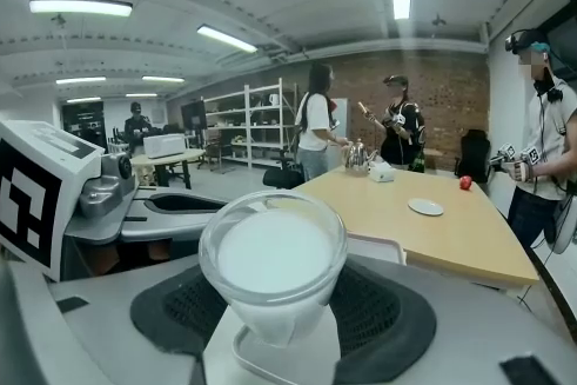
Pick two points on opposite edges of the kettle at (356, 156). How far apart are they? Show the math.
Real size ≈ 18.9 cm
Edges: (349, 171), (362, 144)
Size in pixels = √((362 - 349)² + (171 - 144)²) = 30 px
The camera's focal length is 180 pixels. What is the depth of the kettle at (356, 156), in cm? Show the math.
Distance = focal length × real size / size in pixels = 180 × 18.9 / 30 = 113.4 cm
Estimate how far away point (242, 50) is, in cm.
361.0
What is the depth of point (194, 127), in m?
4.115
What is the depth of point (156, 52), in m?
2.860
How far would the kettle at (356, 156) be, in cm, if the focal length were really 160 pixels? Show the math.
Distance = focal length × real size / size in pixels = 160 × 18.9 / 30 = 100.8 cm
